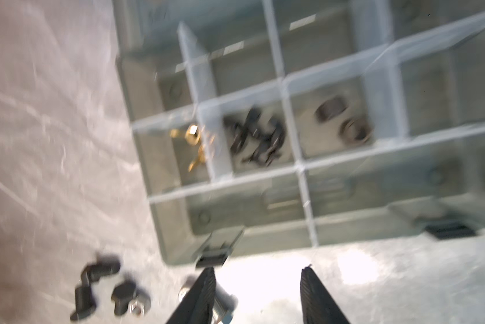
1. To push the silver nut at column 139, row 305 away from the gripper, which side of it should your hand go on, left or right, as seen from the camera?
Right
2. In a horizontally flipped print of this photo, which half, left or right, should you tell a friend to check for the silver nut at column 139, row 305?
Right
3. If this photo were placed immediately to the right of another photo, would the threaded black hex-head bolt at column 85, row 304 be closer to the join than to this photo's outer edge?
Yes
